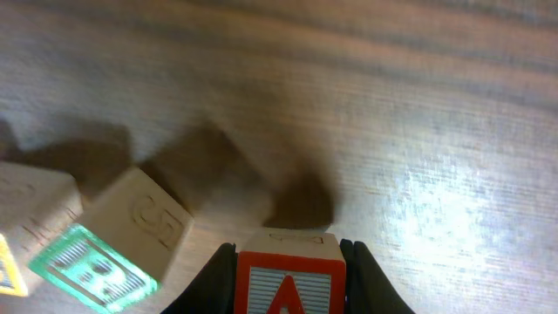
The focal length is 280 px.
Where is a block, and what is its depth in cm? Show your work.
Position in the image: (107, 261)
Edges: (83, 215), (157, 289)
Size in pixels = sqrt((157 - 83)^2 + (289 - 215)^2) = 105 px
Physical size: about 3.1 cm
Distance = focal length * physical size / size in pixels = 280 * 3.1 / 105 = 8.3 cm
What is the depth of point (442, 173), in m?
0.09
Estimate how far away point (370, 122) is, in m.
0.09
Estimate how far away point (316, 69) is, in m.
0.08
